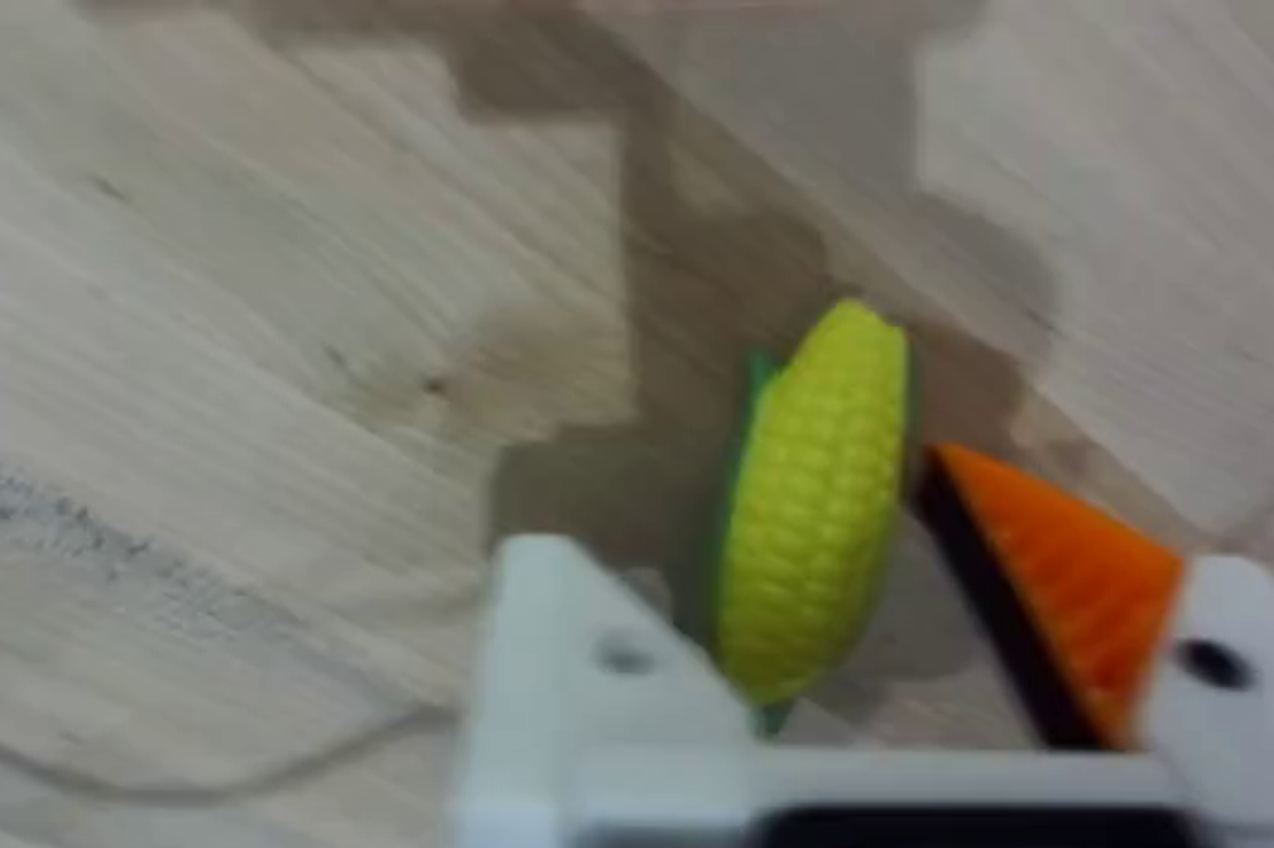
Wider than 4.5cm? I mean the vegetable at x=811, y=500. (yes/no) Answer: no
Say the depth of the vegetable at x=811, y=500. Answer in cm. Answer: 16.9
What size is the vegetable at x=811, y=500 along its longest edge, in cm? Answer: 8.7
